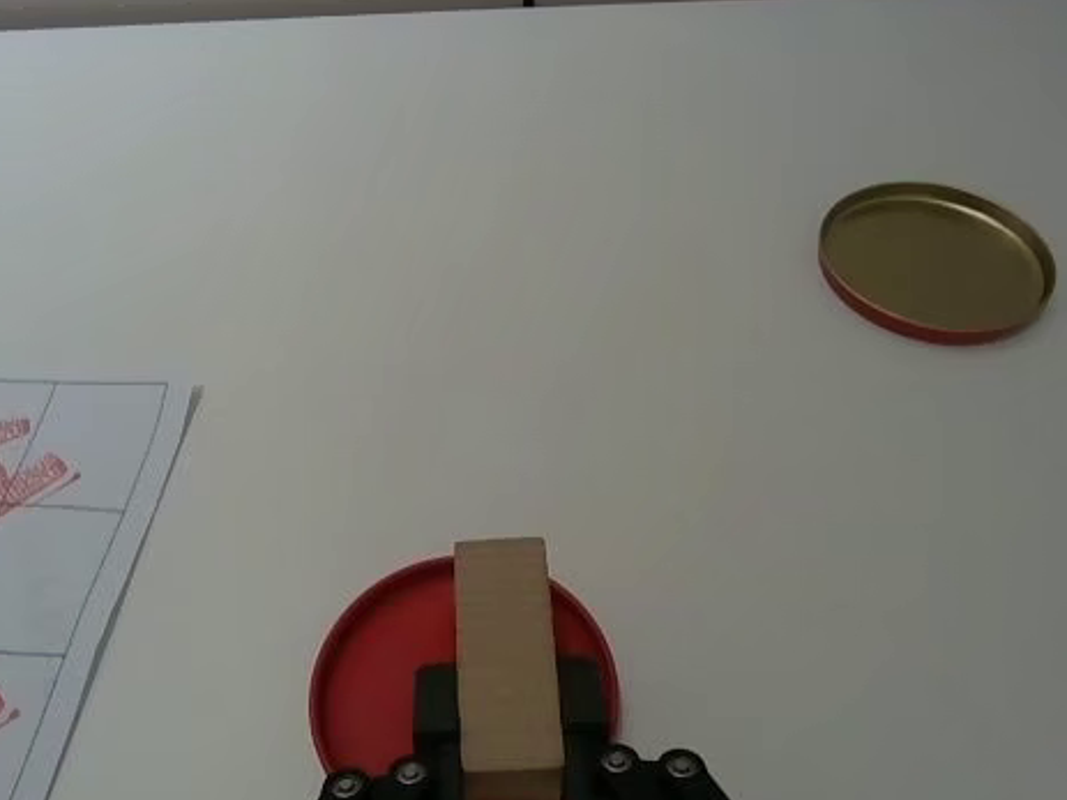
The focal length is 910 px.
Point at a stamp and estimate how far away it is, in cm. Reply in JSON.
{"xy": [503, 621], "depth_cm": 16.8}
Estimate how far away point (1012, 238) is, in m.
0.28
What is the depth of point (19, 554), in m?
0.22
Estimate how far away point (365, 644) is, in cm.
20.4
